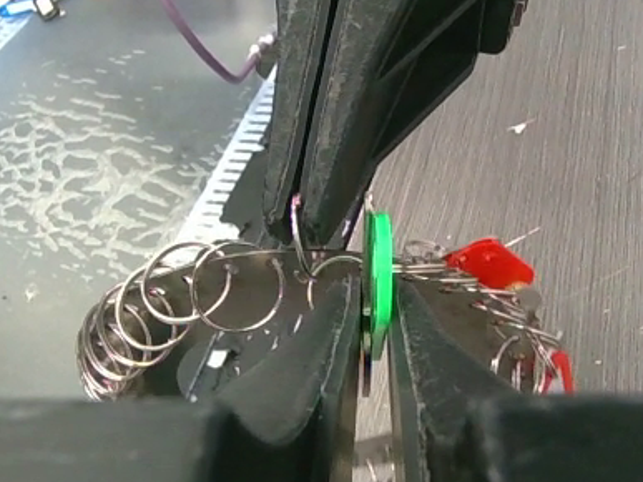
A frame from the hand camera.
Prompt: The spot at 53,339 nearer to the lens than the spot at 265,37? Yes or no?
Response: Yes.

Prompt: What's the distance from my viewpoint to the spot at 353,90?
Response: 14.0cm.

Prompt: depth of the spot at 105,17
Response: 72.1cm.

